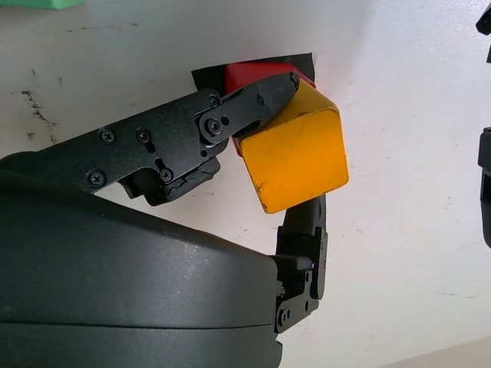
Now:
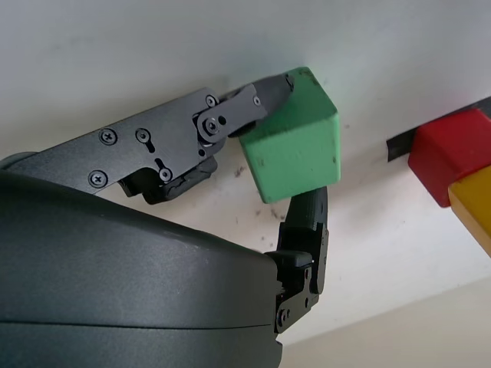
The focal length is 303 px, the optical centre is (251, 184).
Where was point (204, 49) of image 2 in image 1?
out of view
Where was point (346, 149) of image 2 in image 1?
[139, 67]
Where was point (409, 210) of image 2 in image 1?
[243, 208]
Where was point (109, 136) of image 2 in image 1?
on the gripper
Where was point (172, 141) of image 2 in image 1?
moved
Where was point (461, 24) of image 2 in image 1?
out of view
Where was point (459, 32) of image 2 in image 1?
out of view
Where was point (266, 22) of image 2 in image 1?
out of view
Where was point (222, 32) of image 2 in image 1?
out of view
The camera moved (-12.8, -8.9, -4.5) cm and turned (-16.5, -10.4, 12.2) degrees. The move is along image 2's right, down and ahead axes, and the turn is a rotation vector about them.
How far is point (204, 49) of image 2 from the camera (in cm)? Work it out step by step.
Same point in image 1: out of view, so can't triangulate
Estimated depth ≈ 14.4 cm
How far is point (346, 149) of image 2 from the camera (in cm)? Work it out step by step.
Same point in image 1: (139, 67)
Lens distortion: small
Without the rotation = (139, 67) rotated by (16.5, 10.4, -12.2) degrees = (152, -12)
Parallax in x = 152 − 346 = -194 px
Pixels from centre = 152 − 251 = -99 px
Depth = (focal length × move right − pixels from centre × move ahead) / parallax = (303 × (-12.8) − (-99) × (-4.5)) / (-194) = (-3878.4 − 445.5) / (-194) = -4323.9 / (-194) = 22.3 cm
